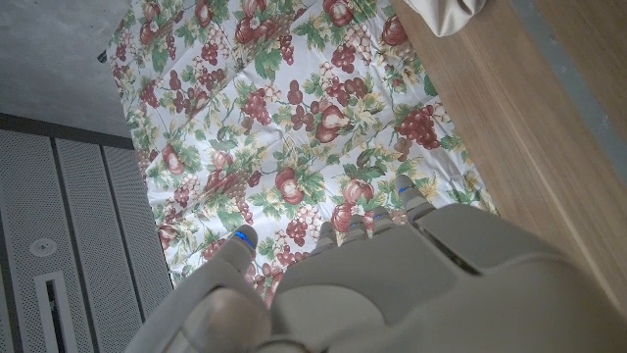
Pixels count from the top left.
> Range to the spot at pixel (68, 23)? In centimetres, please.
77.6 cm
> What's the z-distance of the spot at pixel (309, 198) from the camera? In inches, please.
20.4 in
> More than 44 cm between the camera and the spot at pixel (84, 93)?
yes
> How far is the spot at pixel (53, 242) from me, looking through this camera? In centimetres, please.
96.1 cm
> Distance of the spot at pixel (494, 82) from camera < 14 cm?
no
